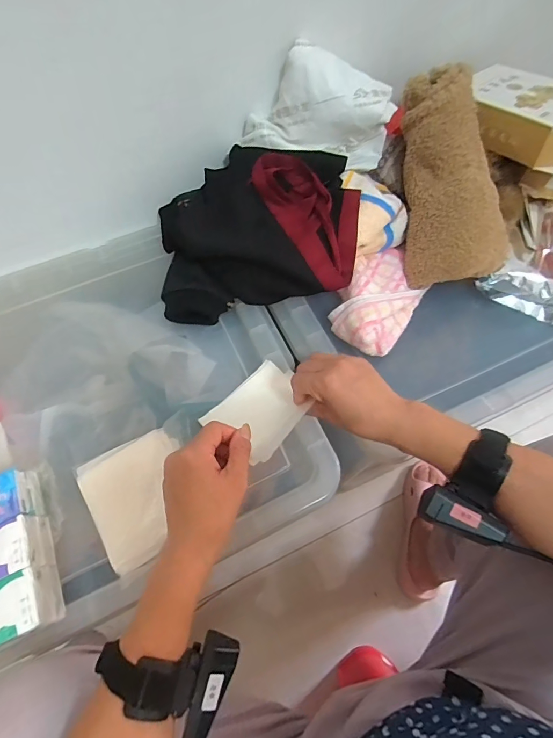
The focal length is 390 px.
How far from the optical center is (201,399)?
0.506 m

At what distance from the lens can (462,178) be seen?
481 millimetres

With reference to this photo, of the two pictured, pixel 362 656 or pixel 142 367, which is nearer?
pixel 142 367

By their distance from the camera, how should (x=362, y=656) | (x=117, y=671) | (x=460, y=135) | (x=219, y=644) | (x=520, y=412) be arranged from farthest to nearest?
(x=520, y=412), (x=362, y=656), (x=460, y=135), (x=219, y=644), (x=117, y=671)

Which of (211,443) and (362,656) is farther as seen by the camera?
(362,656)

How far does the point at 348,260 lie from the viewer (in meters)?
0.501

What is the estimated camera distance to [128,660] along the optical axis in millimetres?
278

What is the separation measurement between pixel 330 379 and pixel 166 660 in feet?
0.856

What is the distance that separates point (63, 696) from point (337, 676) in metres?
0.526

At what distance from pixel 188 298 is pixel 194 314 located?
2.2cm

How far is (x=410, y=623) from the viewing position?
2.295ft

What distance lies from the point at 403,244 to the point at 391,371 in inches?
14.35

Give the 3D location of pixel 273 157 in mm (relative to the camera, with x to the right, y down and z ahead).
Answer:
(-4, -262, 482)

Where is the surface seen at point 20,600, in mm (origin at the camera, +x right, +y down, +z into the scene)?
(-235, 212, 357)

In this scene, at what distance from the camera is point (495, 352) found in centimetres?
64.4

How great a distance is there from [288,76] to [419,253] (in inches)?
10.95

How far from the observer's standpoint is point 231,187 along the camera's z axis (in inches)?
19.73

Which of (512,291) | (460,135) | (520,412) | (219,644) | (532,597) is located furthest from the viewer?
(520,412)

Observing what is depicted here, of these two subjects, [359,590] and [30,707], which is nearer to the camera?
[30,707]

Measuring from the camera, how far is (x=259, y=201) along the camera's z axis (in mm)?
496

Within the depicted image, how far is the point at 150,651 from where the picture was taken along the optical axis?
28.2 cm

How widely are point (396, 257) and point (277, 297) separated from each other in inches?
7.06

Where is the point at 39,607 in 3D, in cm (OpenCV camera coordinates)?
(-21.9, 22.1, 36.1)
